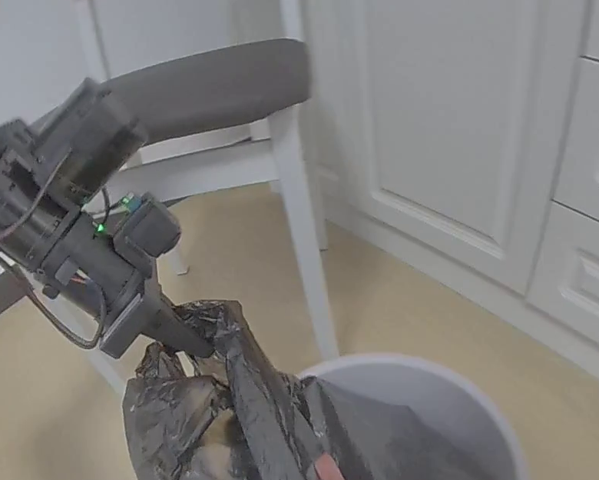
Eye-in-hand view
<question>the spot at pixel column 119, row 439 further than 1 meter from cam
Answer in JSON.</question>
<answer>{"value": false}</answer>
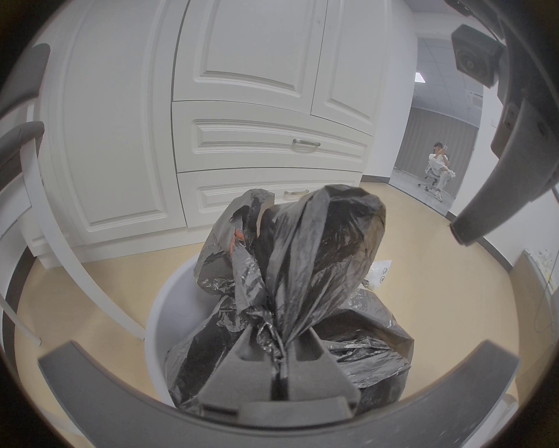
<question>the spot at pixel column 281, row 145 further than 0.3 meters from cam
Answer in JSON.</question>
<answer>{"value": true}</answer>
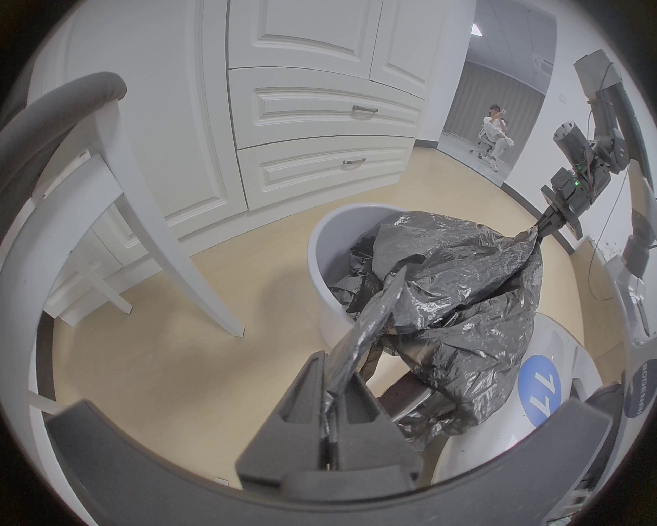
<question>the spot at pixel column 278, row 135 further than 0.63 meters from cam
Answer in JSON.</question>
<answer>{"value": false}</answer>
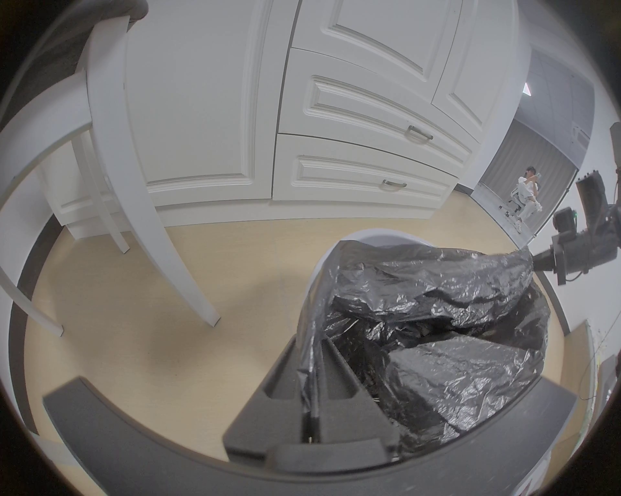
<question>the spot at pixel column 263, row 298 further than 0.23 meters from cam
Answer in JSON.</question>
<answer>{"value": true}</answer>
